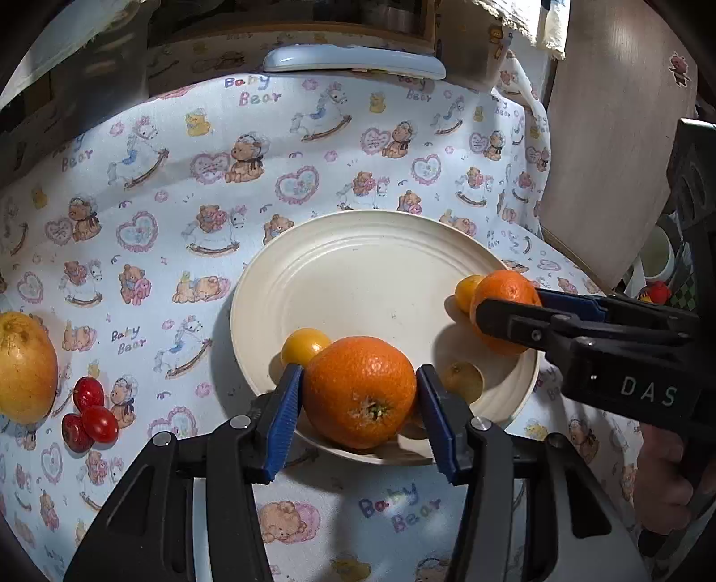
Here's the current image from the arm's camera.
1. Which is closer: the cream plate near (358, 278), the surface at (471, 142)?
the cream plate near (358, 278)
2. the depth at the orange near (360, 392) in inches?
approximately 3.7 inches
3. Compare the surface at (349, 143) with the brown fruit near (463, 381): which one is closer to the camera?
the brown fruit near (463, 381)
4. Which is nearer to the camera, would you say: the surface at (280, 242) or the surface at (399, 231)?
the surface at (280, 242)
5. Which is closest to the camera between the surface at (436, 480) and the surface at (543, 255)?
the surface at (436, 480)
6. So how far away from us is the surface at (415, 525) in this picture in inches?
approximately 3.9 inches
